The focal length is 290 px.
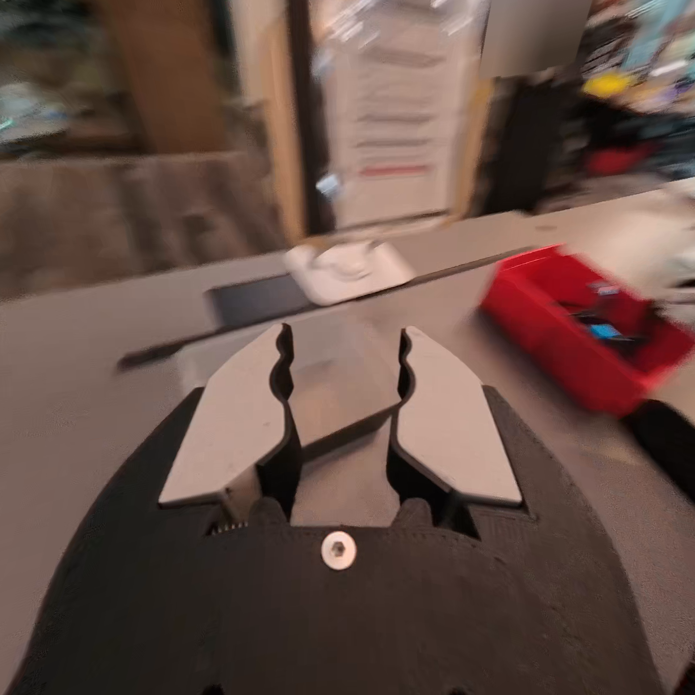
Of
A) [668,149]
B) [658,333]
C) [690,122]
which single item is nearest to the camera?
[658,333]

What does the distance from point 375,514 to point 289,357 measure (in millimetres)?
289

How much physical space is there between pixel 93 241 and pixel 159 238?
304 mm

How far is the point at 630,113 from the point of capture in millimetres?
3232

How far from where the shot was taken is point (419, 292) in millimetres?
592

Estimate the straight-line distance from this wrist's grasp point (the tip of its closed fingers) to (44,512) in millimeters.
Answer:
371

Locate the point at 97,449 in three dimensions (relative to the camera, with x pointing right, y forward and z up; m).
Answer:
(-0.279, 0.325, -0.114)

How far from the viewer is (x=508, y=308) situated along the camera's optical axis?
533 millimetres

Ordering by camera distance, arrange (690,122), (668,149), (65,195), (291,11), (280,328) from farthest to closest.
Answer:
(668,149) > (690,122) > (65,195) > (291,11) > (280,328)

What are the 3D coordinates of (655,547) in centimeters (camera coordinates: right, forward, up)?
(38.7, 36.6, -25.2)

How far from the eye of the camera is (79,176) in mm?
1874

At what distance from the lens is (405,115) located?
1.271ft

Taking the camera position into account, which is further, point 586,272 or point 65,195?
point 65,195

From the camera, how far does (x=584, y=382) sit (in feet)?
1.52

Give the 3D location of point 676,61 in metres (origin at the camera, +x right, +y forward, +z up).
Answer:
(3.605, 3.193, 3.133)

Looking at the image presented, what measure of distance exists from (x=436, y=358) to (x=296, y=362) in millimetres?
335

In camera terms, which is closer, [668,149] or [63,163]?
[63,163]

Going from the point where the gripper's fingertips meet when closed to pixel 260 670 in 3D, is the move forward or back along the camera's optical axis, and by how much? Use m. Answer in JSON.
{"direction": "back", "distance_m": 0.105}

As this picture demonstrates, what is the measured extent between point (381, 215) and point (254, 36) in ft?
12.70

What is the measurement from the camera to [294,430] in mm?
82

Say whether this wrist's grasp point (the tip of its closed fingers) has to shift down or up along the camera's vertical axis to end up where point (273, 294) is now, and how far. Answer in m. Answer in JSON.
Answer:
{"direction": "up", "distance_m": 0.084}

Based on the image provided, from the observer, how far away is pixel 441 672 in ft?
0.12

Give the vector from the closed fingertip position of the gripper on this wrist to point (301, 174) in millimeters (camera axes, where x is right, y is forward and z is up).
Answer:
(-56, 215, 203)

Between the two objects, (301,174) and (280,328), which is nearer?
(280,328)

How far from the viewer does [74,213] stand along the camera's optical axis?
1.66 m

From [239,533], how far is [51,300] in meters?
0.57

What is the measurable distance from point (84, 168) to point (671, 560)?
119.16 inches
